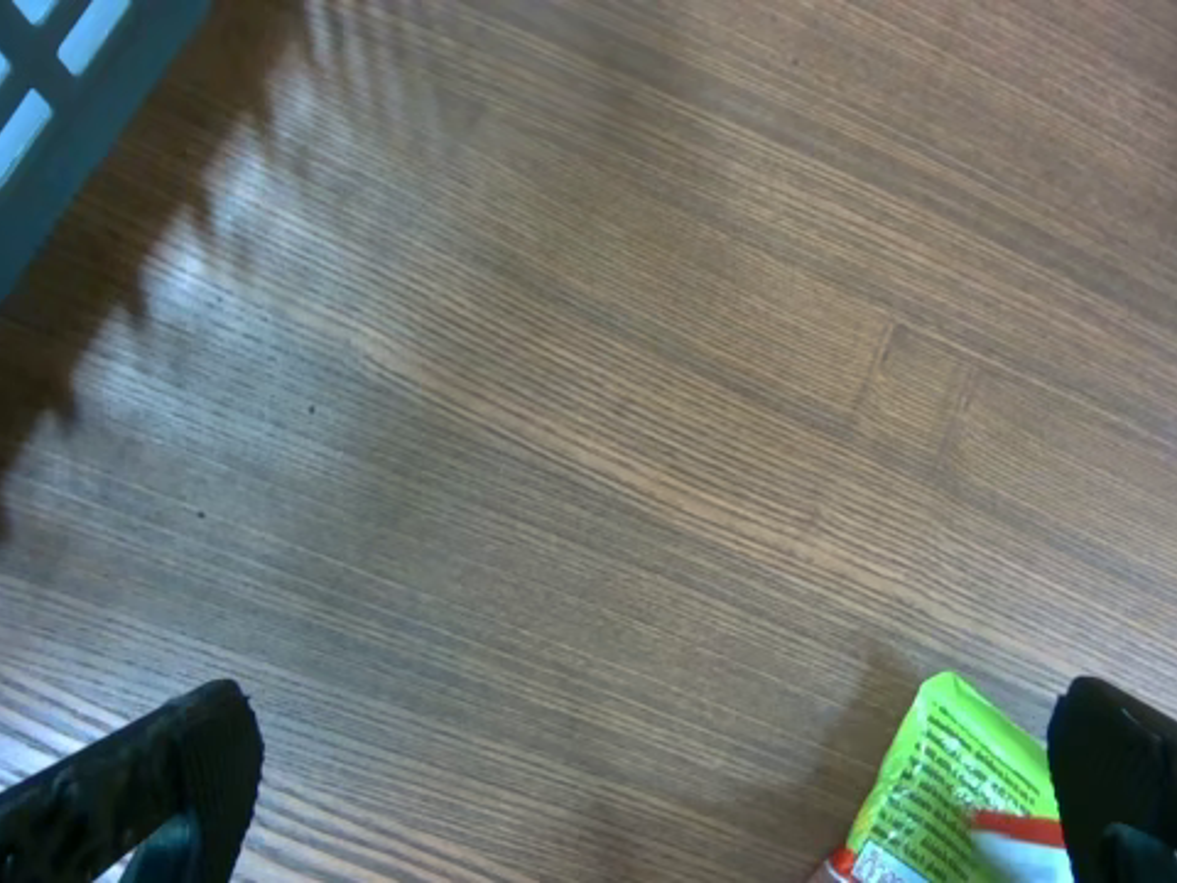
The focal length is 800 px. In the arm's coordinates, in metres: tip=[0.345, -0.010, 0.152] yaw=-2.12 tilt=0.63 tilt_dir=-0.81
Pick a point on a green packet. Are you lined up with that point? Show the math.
Green packet: at (964, 764)
Where the gripper would land if lowered straight down: (565, 622)
Offset right in the picture ~ 0.129 m
Offset up in the picture ~ -0.044 m
Picture right, in the arm's axes = (cos(yaw), sin(yaw)) = (cos(-2.12), sin(-2.12)) = (-0.522, -0.853)
Picture up, in the arm's axes = (-sin(yaw), cos(yaw)) = (0.853, -0.522)
Move = offset right * picture right + offset up * picture up = 0.129 * (-0.522, -0.853) + (-0.044) * (0.853, -0.522) = (-0.105, -0.087) m
New position = tip + move = (0.345, -0.010) + (-0.105, -0.087) = (0.240, -0.097) m
Length of the move = sqrt((-0.105)**2 + (-0.087)**2) = 0.136 m
Lined up (within 0.02 m)? 0.136 >= 0.02, so no
